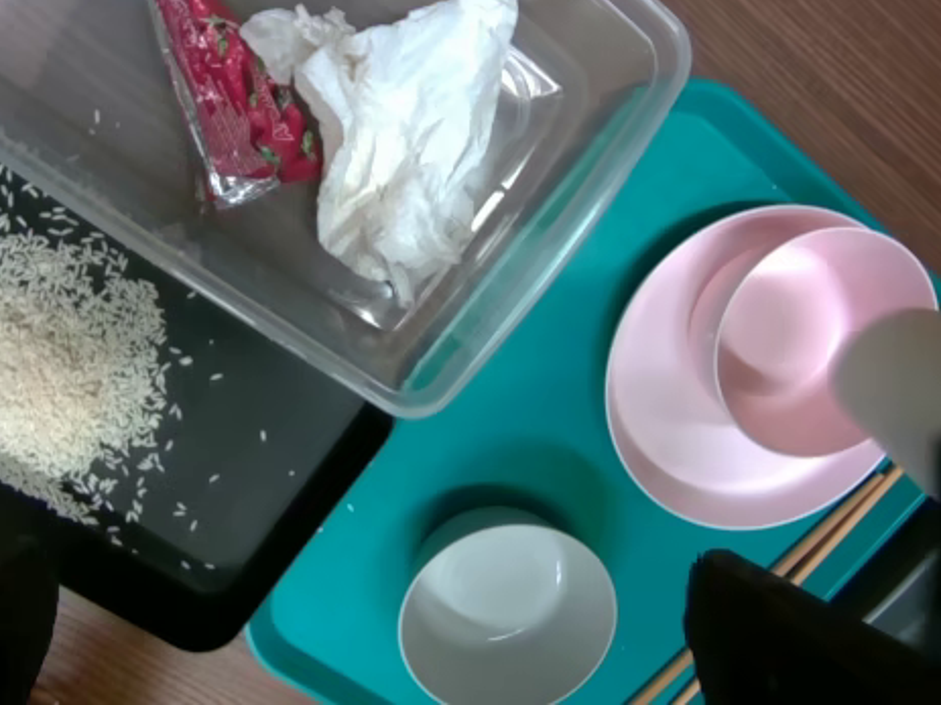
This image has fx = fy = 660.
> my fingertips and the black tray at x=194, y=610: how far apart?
Close to 332mm.
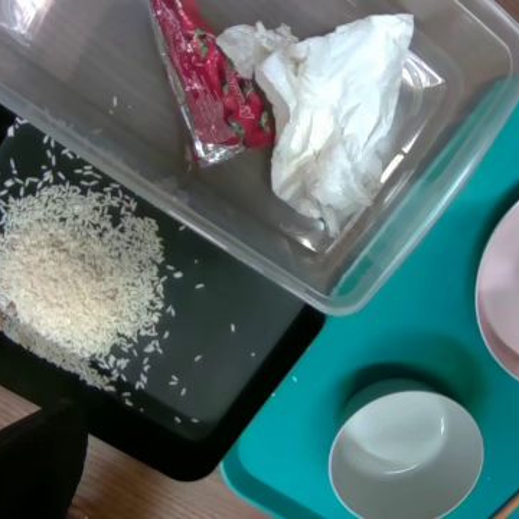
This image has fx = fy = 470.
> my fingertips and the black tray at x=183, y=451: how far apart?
Close to 331mm.
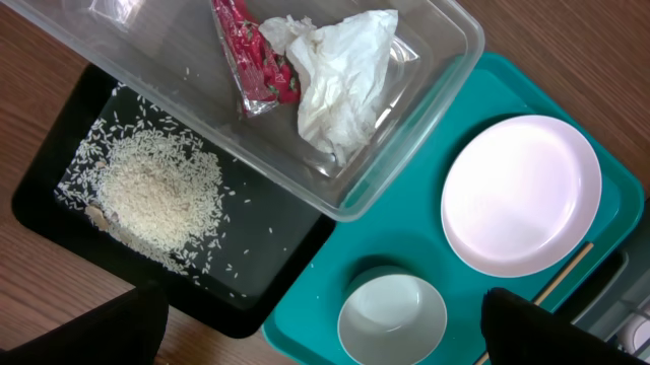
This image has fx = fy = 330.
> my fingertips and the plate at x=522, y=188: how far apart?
Close to 369mm.
